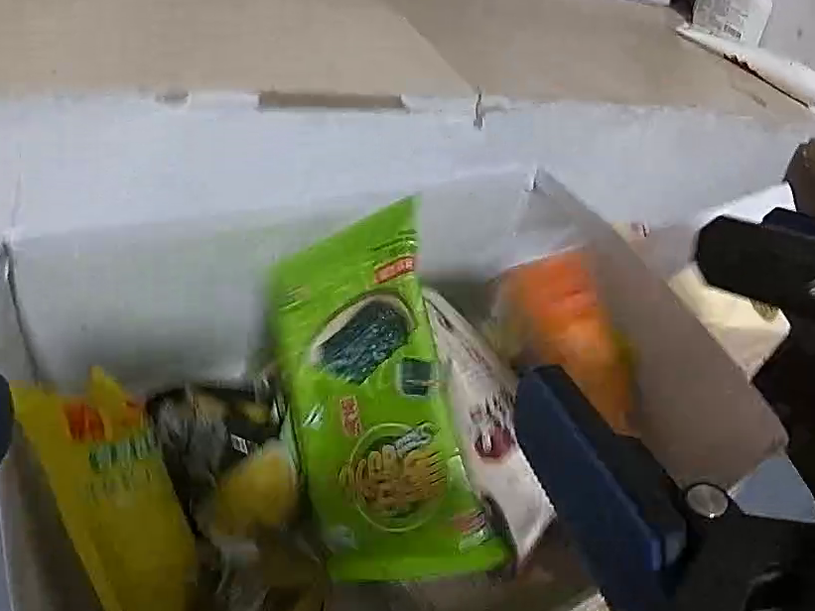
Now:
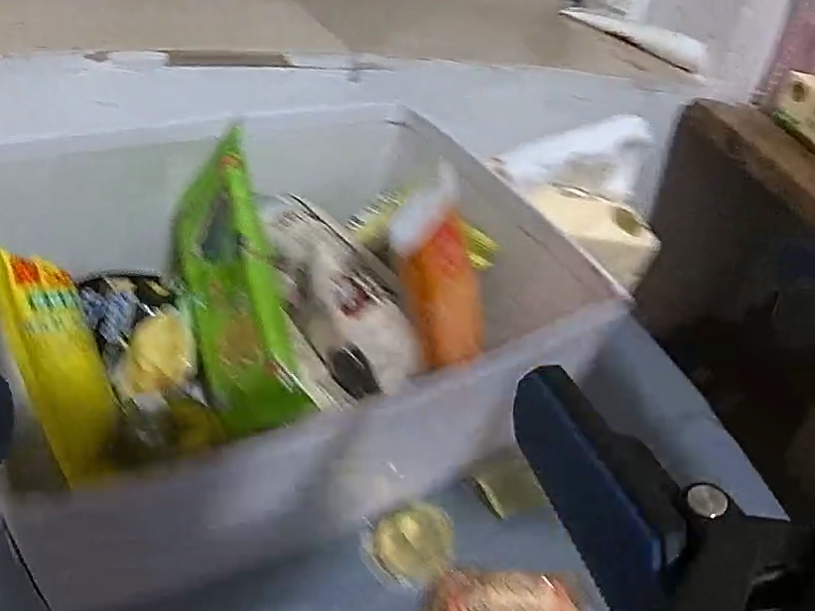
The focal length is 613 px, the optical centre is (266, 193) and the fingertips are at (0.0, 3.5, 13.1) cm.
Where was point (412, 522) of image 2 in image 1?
out of view
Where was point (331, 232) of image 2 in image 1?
[465, 346]
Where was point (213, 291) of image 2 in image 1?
[323, 408]
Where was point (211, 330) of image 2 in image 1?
[321, 458]
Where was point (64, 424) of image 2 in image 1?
out of view
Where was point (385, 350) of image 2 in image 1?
[525, 501]
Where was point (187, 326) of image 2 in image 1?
[290, 461]
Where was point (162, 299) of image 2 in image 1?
[259, 429]
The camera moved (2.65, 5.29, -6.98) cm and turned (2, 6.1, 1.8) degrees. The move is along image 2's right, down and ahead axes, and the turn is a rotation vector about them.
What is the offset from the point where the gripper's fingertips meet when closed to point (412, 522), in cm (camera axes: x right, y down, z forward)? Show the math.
In image 1: out of view, so can't triangulate
Estimated depth ~ 25.5 cm
Right of the camera ~ 6.9 cm
Down from the camera ~ 15.7 cm
Offset = (right, down, depth) - fingertips = (6.9, 15.7, 25.5) - (0.0, 3.5, 13.1) = (6.9, 12.2, 12.4) cm
If I closed now, would that point be between the fingertips? no
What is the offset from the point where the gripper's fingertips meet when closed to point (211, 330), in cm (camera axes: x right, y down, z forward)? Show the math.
In image 1: (321, 458)
Lens distortion: too large to triangulate
Estimated depth ~ 29.1 cm
Right of the camera ~ -2.7 cm
Down from the camera ~ 6.7 cm
Offset = (right, down, depth) - fingertips = (-2.7, 6.7, 29.1) - (0.0, 3.5, 13.1) = (-2.7, 3.2, 16.0) cm
If I closed now, would that point be between the fingertips? no
